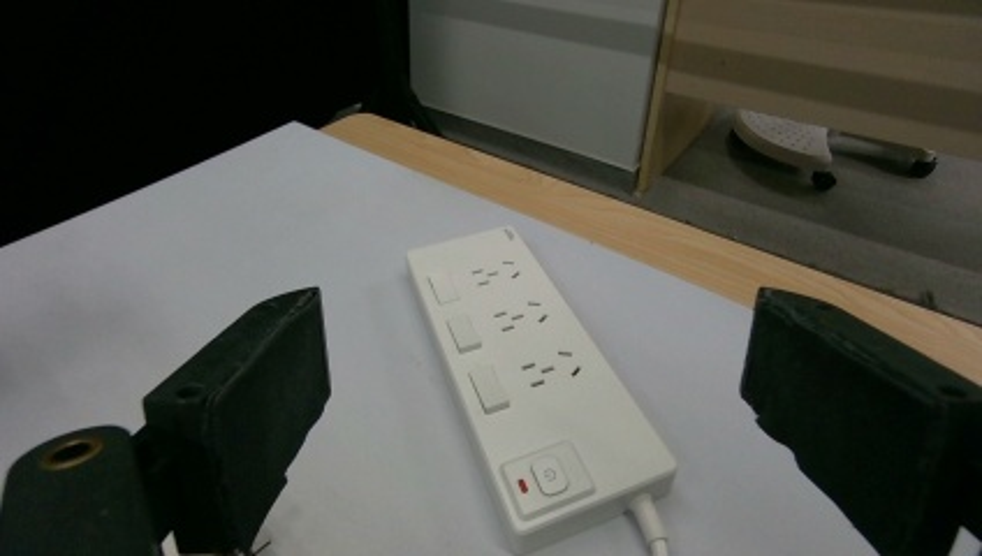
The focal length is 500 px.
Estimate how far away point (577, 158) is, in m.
1.640
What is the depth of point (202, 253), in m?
0.415
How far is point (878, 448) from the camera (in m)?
0.069
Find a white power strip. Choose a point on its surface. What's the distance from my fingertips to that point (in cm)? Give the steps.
Where the fingertips would meet: at (529, 316), depth ~ 11.2 cm
White power strip: at (575, 455), depth ~ 24.3 cm
Ahead = object depth - fingertip depth = 24.3 - 11.2 = 13.1 cm
Right of the fingertips ~ 3.3 cm
Down from the fingertips ~ 7.7 cm
Distance = sqrt(ahead**2 + right**2 + down**2) = sqrt(13.1**2 + 3.3**2 + 7.7**2) = 15.5 cm
